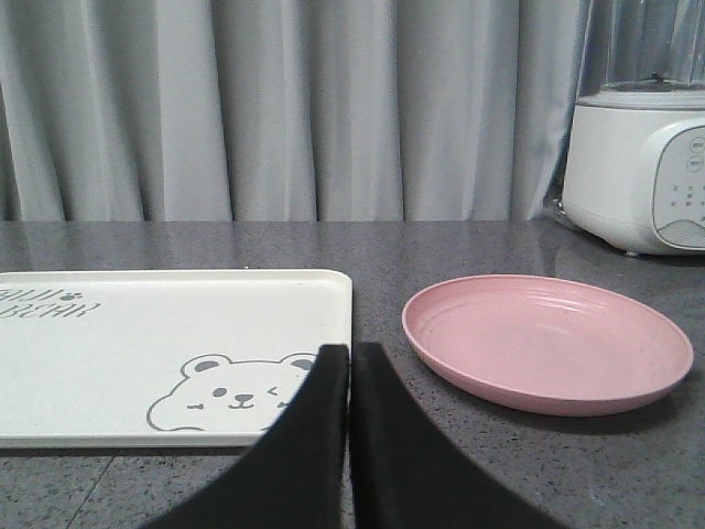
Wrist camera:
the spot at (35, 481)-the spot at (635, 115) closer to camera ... the spot at (35, 481)
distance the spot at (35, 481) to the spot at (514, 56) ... 697 millimetres
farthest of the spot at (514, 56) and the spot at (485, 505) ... the spot at (514, 56)
